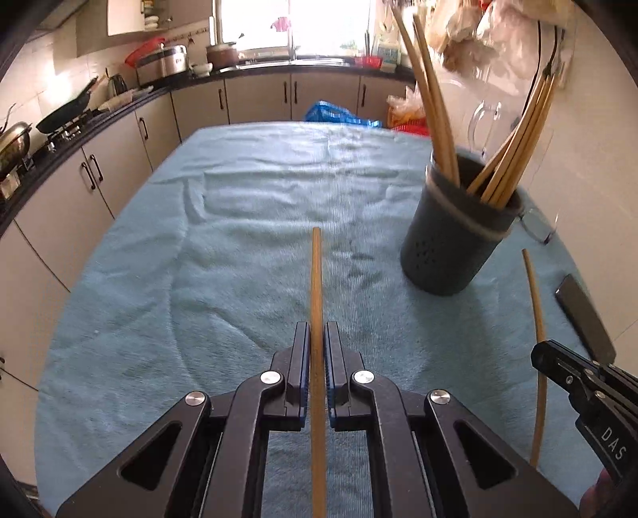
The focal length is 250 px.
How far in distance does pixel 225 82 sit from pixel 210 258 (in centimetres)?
132.8

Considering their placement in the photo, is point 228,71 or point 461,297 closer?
point 461,297

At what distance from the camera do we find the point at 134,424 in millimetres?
109

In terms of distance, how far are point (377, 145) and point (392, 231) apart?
234mm

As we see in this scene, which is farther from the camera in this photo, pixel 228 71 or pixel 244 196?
pixel 228 71

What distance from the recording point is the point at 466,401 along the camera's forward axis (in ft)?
0.446

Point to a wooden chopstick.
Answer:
(316, 279)

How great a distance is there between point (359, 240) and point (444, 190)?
105mm

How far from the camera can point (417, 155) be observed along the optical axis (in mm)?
379

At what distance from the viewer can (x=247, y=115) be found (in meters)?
1.163

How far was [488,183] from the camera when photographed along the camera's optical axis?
161mm

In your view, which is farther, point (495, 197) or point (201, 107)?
point (201, 107)

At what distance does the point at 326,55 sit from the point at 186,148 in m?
1.536

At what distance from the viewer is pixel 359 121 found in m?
0.671

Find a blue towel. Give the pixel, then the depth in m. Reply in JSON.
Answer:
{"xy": [239, 223], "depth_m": 0.239}

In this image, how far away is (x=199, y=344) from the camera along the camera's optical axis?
0.515ft

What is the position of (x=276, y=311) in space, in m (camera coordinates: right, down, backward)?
(-0.030, 0.035, -0.180)

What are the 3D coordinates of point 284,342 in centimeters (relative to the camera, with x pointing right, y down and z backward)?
(-2.3, 5.4, -16.5)

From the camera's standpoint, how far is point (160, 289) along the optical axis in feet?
0.603
